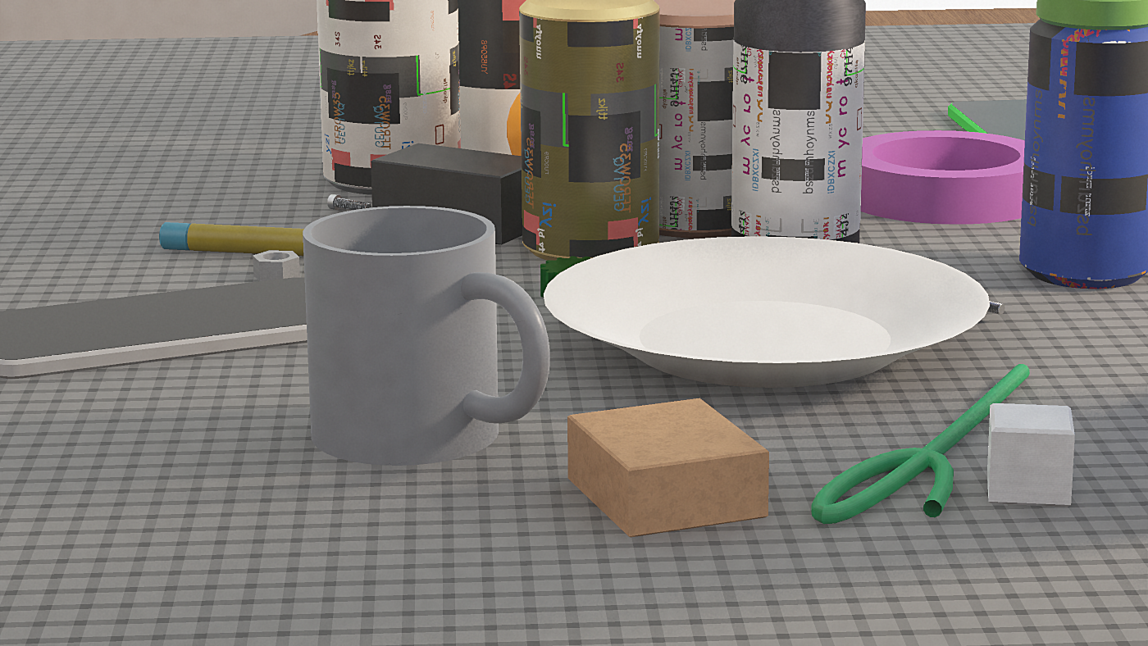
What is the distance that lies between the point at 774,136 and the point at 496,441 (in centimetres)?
27.0

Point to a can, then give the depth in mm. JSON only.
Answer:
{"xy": [589, 125], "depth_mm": 1163}

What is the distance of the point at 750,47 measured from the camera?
1153 mm

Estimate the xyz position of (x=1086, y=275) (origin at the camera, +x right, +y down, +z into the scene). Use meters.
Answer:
(0.232, -0.021, 1.136)

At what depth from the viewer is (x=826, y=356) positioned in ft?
3.405

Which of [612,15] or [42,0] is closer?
[612,15]

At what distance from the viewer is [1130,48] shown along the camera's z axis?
1106mm

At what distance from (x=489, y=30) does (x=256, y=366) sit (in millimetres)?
385

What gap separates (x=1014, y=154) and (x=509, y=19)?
0.284 m

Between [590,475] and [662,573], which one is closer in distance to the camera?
[662,573]

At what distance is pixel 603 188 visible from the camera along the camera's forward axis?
1.173 meters

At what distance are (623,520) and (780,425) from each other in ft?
0.416

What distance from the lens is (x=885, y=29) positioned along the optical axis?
1.766 meters

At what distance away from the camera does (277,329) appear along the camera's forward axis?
106.7 centimetres

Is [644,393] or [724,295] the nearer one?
[644,393]

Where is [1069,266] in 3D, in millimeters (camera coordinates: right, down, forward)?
(225, -25, 1137)

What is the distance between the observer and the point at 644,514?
85.8cm

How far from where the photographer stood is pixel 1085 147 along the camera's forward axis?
111.9 centimetres
